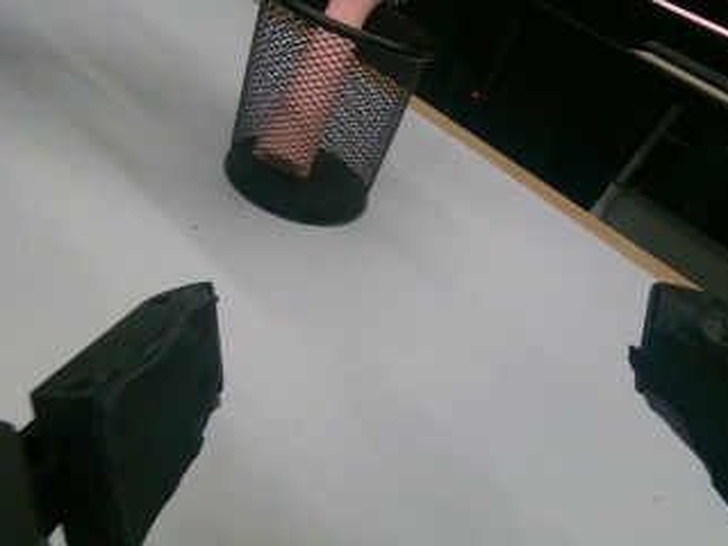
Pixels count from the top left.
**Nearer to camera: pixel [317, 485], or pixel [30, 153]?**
pixel [317, 485]

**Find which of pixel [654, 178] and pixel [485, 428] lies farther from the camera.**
pixel [654, 178]

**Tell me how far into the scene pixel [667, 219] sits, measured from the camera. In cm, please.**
155.0 cm

